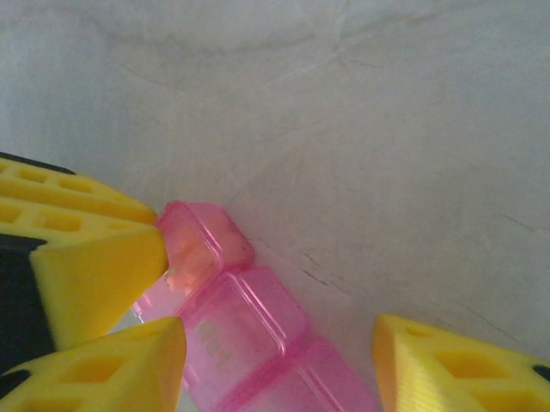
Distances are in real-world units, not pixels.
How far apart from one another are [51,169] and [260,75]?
0.079m

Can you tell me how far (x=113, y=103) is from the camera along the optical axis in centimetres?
15.0

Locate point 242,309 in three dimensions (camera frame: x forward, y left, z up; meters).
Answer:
(0.099, 0.008, -0.030)

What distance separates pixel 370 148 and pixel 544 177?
42 millimetres

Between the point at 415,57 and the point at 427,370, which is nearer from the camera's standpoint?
the point at 427,370

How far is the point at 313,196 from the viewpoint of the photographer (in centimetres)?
10.7

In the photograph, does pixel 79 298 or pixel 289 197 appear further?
pixel 289 197

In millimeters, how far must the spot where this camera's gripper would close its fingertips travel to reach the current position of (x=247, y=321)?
10

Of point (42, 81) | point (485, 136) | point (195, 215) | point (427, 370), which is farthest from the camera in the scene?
point (42, 81)

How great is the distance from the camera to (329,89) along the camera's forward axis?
10.5cm

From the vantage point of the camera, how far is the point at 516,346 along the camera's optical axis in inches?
3.28

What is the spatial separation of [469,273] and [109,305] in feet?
0.312

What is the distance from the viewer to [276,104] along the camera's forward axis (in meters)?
0.113

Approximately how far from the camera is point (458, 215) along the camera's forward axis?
0.089 m

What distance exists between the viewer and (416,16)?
0.093m

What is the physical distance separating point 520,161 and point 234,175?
0.275 feet

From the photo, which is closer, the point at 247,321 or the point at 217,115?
the point at 247,321

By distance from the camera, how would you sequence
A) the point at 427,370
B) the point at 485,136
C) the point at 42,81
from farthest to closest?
the point at 42,81 → the point at 485,136 → the point at 427,370

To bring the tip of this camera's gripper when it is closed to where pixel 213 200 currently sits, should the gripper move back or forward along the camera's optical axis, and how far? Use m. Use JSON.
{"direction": "forward", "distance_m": 0.032}

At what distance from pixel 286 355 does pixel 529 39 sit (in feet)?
0.334

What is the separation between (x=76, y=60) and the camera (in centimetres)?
16.2

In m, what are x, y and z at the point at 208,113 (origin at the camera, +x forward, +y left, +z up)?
(0.126, 0.023, 0.035)

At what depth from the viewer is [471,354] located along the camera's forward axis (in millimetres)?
70

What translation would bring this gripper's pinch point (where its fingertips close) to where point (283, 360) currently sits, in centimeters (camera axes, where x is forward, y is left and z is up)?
(0.1, -0.2, -0.8)

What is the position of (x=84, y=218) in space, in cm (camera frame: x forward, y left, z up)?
(9.2, 5.1, -0.3)

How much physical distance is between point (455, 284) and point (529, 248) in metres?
0.019

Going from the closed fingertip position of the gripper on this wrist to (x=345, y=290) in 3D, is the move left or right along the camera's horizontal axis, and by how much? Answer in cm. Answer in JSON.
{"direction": "right", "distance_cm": 2.1}
